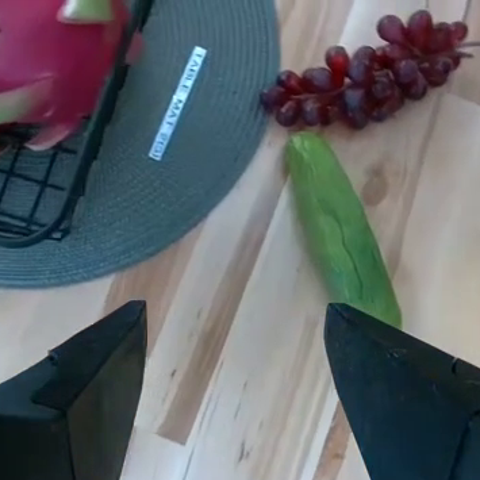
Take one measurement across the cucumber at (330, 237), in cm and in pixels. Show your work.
True size ≈ 4.4 cm
Endpoints: (306, 246), (368, 223)
Apparent size = √((368 − 306)² + (246 − 223)²) = 66 px
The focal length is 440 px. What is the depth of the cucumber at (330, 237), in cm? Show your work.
Depth = focal length × true size / apparent size = 440 × 4.4 / 66 = 29.3 cm
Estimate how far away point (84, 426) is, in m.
0.06
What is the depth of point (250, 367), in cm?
29.9
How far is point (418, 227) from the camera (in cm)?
32.4
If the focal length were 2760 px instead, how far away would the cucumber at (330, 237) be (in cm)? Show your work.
Depth = focal length × true size / apparent size = 2760 × 4.4 / 66 = 184.0 cm
